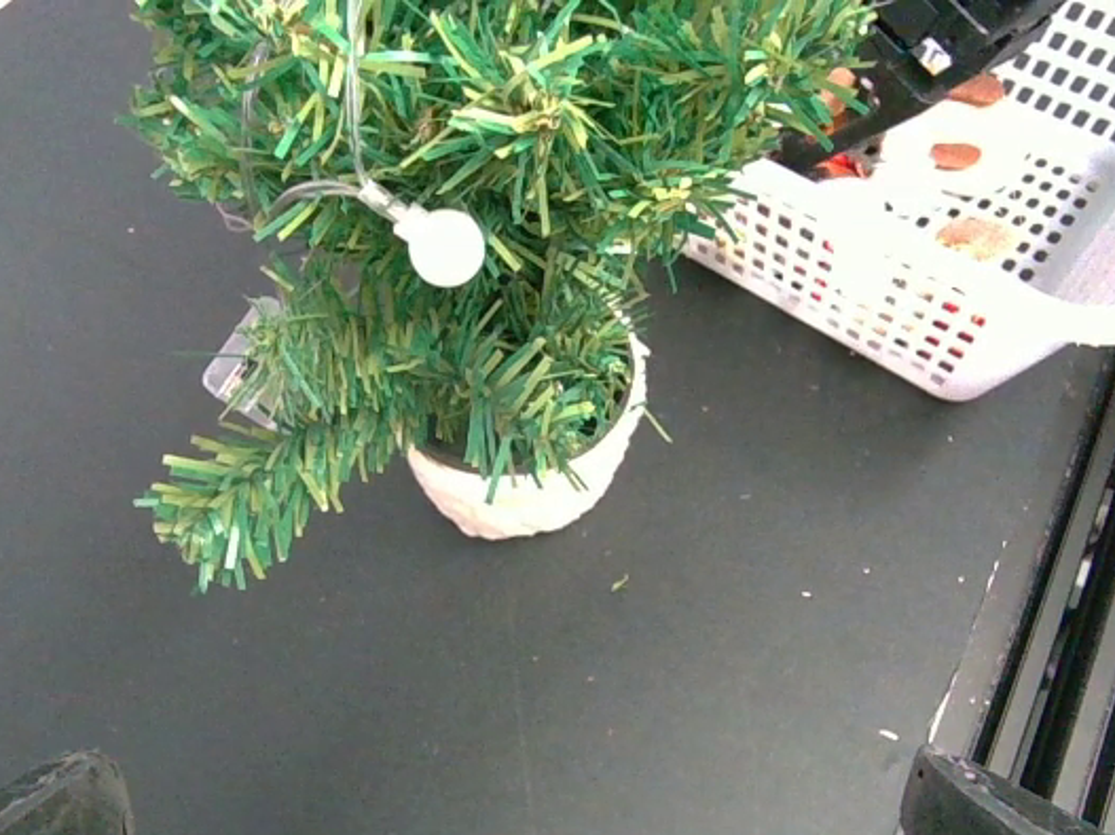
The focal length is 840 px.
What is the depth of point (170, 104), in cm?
20.2
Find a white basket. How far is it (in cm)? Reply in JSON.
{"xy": [1097, 195], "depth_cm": 43.1}
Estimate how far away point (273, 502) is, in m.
0.233
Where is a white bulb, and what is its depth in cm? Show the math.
Location: (443, 237)
Opposite edges: (428, 212), (464, 281)
Apparent size = √((464 − 428)² + (281 − 212)²) = 78 px
Physical size ≈ 1.5 cm
Distance from the camera = focal length × physical size / apparent size = 840 × 1.5 / 78 = 16.2 cm
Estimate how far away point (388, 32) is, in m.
0.151
